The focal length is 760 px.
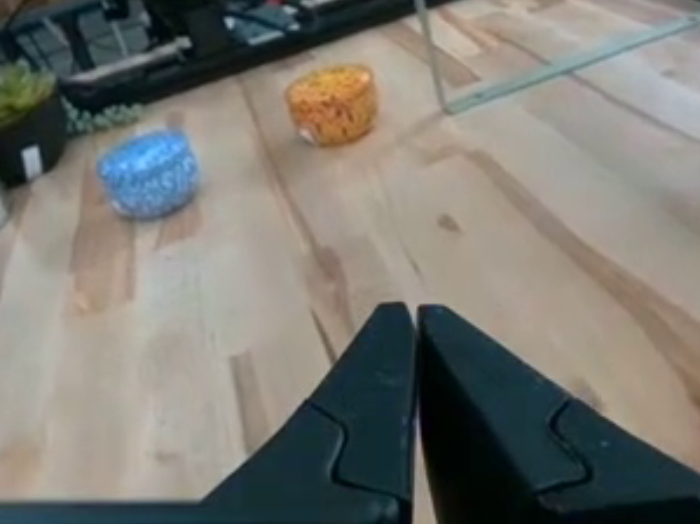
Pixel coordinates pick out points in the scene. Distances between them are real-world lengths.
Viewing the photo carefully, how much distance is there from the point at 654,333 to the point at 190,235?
0.28m

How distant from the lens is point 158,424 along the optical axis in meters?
0.33

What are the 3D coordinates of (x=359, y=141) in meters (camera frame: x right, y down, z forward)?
(0.006, -0.083, 0.516)

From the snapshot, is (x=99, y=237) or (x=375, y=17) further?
(x=375, y=17)

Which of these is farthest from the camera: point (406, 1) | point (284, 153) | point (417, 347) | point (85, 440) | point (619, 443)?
point (406, 1)

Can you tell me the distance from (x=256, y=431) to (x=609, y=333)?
14.8 cm

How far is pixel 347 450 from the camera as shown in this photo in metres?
0.07

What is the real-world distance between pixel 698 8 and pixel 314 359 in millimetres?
426

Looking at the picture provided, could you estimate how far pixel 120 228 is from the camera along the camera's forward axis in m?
0.50

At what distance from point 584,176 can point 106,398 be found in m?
0.27

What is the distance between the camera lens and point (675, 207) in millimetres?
364

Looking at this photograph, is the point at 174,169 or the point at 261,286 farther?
the point at 174,169

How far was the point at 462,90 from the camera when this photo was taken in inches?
21.34

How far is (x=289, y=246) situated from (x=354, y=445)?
0.36m

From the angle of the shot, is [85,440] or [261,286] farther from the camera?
[261,286]

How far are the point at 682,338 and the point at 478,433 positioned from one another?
9.73 inches

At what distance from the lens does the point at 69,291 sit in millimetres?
449

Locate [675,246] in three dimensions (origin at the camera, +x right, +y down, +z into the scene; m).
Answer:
(0.147, -0.007, 0.341)

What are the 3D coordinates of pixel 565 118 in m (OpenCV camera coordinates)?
(0.134, -0.090, 0.469)

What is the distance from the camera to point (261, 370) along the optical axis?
1.128 feet

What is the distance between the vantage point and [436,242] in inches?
15.42

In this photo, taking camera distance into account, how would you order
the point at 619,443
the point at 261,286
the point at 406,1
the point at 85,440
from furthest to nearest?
1. the point at 406,1
2. the point at 261,286
3. the point at 85,440
4. the point at 619,443

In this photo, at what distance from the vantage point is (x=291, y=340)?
1.168 feet
